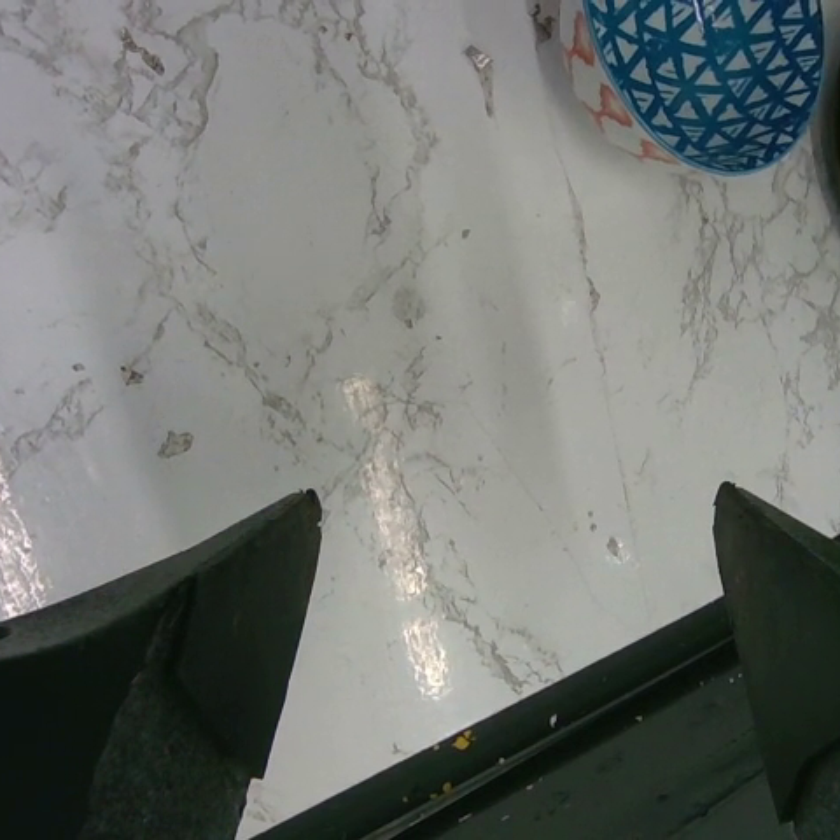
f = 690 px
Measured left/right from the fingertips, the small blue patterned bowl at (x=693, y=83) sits 7.7 cm to the right.
